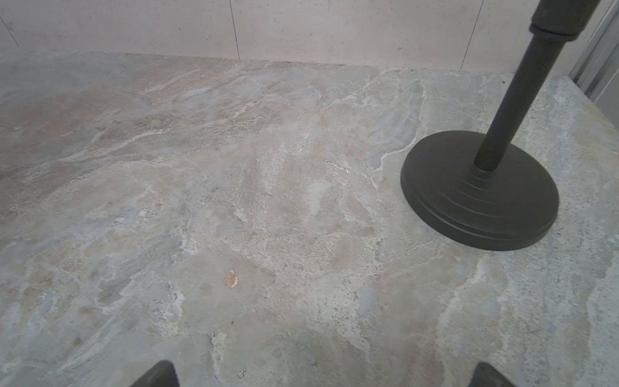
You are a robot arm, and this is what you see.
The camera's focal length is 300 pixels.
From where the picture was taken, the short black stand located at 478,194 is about 21.7 centimetres away.
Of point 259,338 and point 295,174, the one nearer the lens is point 259,338.
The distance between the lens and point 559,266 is 19.5 centimetres.
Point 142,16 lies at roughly 40.3 centimetres from the camera.
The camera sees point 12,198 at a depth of 25.2 centimetres.
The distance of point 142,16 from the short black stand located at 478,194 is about 44.4 centimetres.
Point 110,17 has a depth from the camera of 40.5 centimetres.
